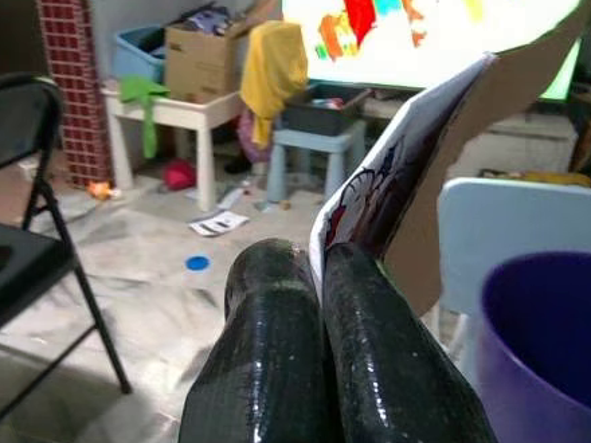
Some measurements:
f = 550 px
distant one of the spot at pixel (357, 398), the spot at pixel (511, 380): The spot at pixel (511, 380)
point-to-point distance the spot at pixel (357, 398)–the spot at pixel (421, 334): 0.5 in
deeper object, the spot at pixel (233, 293) vs the spot at pixel (524, 257): The spot at pixel (524, 257)
the spot at pixel (254, 255) depth estimate: 3.4 in
